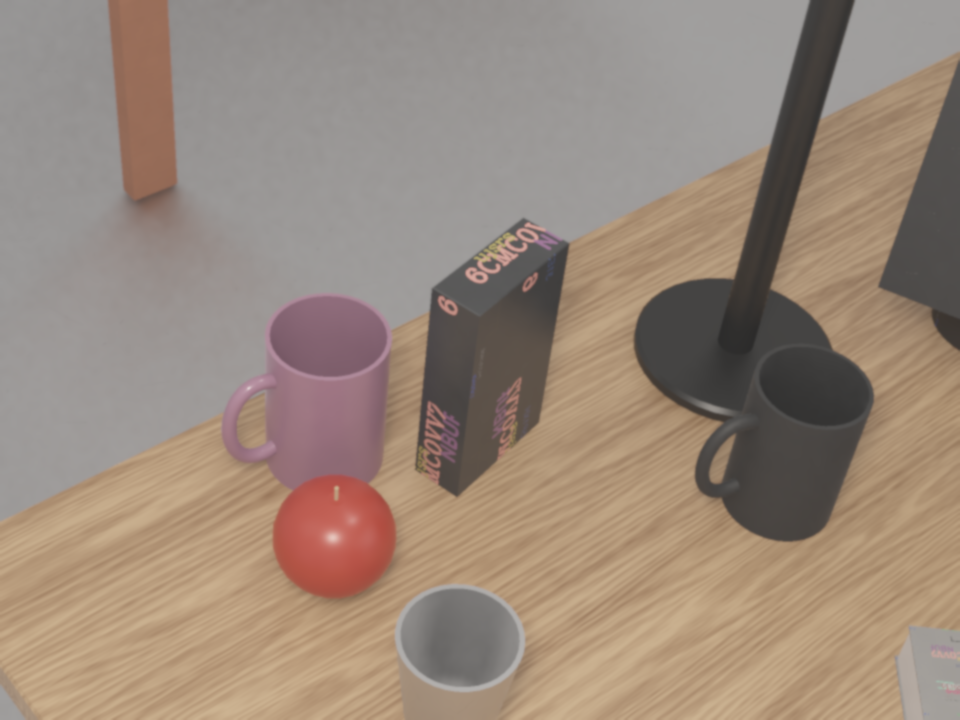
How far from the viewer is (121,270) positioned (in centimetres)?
243.7

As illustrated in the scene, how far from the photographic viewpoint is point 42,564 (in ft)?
3.29

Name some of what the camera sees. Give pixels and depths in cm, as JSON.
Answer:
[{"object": "mug", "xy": [318, 407], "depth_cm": 100.4}, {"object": "box", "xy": [488, 354], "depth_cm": 99.7}]

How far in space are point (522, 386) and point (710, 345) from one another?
0.19 meters

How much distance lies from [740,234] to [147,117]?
1.40m

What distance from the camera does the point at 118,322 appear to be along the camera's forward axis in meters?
2.35

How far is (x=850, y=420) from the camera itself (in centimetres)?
105.9

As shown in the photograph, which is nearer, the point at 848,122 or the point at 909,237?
the point at 909,237

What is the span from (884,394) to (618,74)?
1847 millimetres

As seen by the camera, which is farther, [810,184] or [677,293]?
[810,184]

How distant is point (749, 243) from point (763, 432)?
0.16 m

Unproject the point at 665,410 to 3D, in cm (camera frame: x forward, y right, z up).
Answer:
(115.4, 13.5, -3.7)

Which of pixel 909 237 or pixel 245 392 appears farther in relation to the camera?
pixel 909 237

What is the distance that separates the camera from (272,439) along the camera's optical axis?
1.05 meters

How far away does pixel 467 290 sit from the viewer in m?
0.97

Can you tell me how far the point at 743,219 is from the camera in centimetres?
132.3

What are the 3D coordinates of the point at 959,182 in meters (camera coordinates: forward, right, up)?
(1.060, 0.322, 0.119)

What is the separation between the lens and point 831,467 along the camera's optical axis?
102.6 cm
